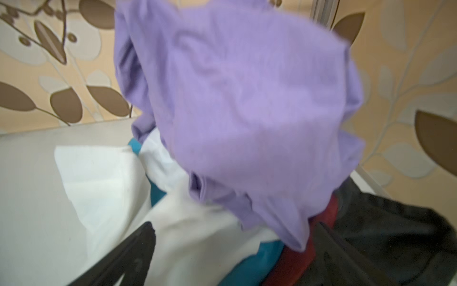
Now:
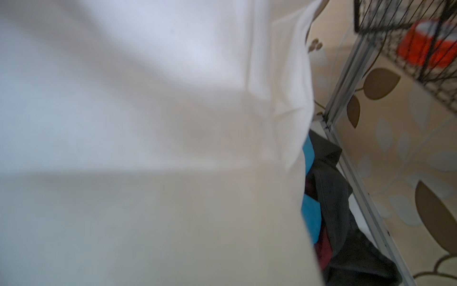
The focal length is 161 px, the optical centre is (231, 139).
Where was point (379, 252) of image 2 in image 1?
[401, 204]
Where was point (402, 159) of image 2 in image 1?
[388, 98]
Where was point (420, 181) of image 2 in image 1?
[417, 111]
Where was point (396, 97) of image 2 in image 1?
[365, 36]
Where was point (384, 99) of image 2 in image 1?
[352, 45]
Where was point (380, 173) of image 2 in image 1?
[367, 130]
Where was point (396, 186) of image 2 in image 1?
[389, 136]
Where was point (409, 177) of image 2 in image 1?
[403, 115]
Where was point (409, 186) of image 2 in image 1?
[405, 126]
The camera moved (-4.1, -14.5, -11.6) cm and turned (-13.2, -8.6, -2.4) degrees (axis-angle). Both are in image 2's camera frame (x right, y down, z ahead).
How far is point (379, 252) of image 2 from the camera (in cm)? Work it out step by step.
In image 1: (401, 204)
Lens distortion: small, but non-square pixels can throw off triangulation
Depth by eye: about 27.8 cm
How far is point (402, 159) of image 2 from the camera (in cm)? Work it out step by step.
In image 1: (388, 98)
Lens distortion: small
With the camera's turn undone = (388, 98) rotated by (13.2, 8.6, 2.4) degrees = (468, 52)
Disparity in y = 52 - 159 = -107 px
Pixels from centre = 52 - 139 = -87 px
Depth = (focal length * move down - pixels from centre * move ahead) / disparity = (161 * (-14.5) - (-87) * (-11.6)) / (-107) = (-2334.5 - 1009.2) / (-107) = -3343.7 / (-107) = 31.2 cm
